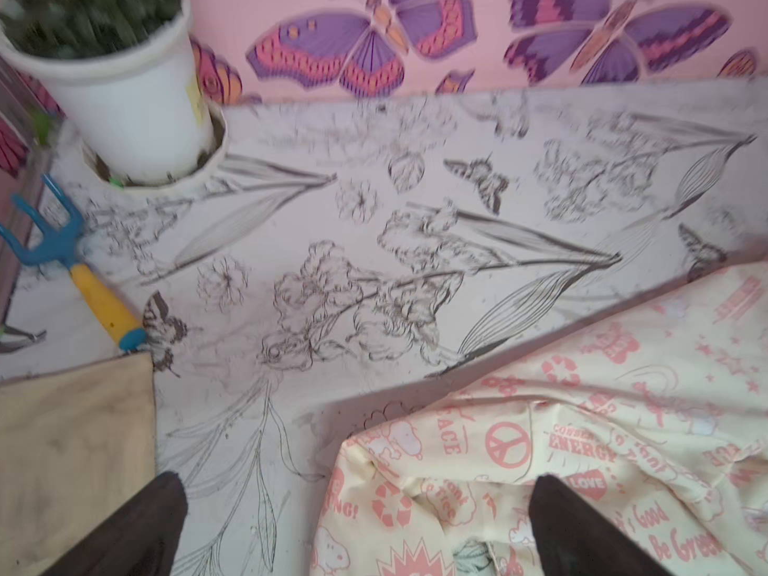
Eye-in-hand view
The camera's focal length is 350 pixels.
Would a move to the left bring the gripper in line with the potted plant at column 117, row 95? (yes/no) Yes
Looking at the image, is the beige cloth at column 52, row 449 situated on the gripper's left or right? left
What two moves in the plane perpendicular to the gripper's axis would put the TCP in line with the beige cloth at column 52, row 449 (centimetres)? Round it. 25 left and 15 down
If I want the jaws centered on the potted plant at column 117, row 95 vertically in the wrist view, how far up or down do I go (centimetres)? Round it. 9 up
